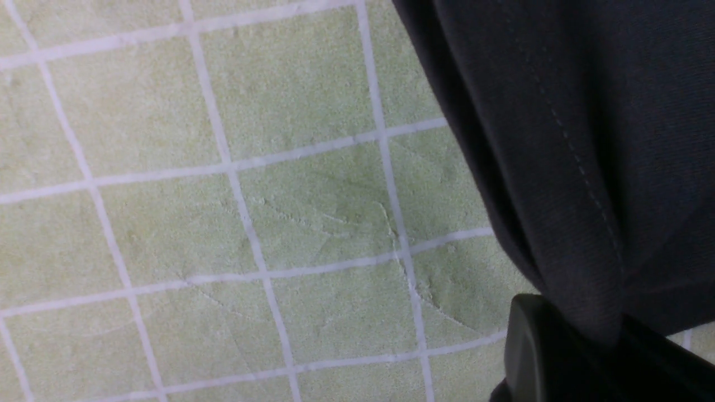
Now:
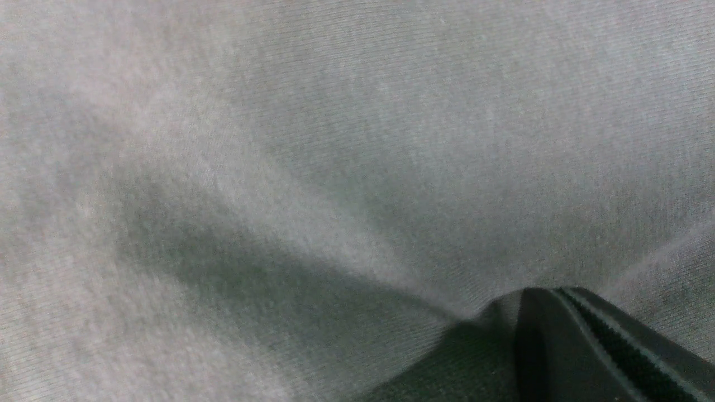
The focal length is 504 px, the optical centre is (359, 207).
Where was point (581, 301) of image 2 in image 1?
on the gripper
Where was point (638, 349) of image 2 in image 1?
on the gripper
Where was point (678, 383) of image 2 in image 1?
on the gripper
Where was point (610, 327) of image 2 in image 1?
on the gripper
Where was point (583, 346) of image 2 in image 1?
on the gripper
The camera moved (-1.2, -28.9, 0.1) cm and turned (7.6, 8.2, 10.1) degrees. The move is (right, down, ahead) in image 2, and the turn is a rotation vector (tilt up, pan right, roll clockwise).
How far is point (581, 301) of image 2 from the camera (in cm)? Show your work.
In image 1: it moves with the camera, so can't triangulate
Estimated depth ≈ 10.1 cm
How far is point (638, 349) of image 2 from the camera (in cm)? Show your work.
In image 1: it moves with the camera, so can't triangulate
Estimated depth ≈ 8.4 cm
